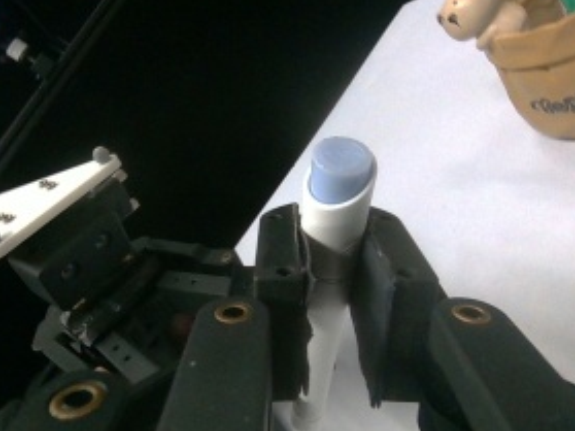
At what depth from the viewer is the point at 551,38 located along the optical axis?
0.187 meters

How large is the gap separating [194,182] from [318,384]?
0.888 meters

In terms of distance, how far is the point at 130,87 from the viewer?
0.933 metres

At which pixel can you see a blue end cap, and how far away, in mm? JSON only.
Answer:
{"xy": [341, 170], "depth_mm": 81}

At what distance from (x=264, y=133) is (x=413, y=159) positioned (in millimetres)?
683

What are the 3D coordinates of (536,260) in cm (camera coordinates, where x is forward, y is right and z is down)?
(21.6, 12.0, 2.2)

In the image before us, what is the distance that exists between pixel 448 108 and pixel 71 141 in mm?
826

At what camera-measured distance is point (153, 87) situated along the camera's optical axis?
3.077 feet

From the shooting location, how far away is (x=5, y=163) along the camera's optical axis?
3.000 ft

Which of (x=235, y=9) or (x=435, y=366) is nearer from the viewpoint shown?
(x=435, y=366)

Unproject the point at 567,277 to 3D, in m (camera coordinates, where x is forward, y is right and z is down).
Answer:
(0.199, 0.124, 0.028)

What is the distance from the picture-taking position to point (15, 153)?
3.003ft

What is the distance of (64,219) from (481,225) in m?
0.217

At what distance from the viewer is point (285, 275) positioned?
79 mm

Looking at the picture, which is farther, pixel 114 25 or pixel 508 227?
pixel 114 25

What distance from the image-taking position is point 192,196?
996 millimetres

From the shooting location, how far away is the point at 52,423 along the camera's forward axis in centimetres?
5.2

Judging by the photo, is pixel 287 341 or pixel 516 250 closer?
pixel 287 341
